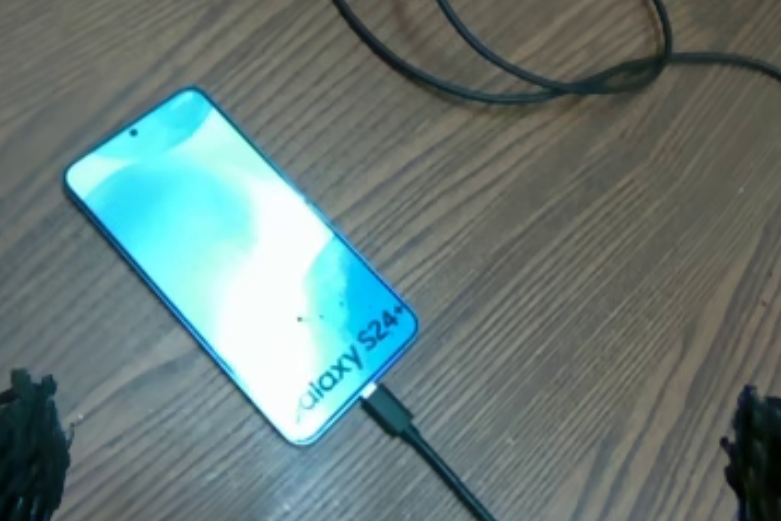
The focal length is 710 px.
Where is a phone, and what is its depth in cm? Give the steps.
Pixel: (302, 325)
Edge pixels: (121, 130), (362, 390)
Span in the image = √((362 - 121)² + (390 - 130)²) = 355 px
Real span ≈ 15.7 cm
Depth = focal length × real span / span in the image = 710 × 15.7 / 355 = 31.4 cm
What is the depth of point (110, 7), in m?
0.354
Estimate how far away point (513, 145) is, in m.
0.372
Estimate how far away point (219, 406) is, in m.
0.290
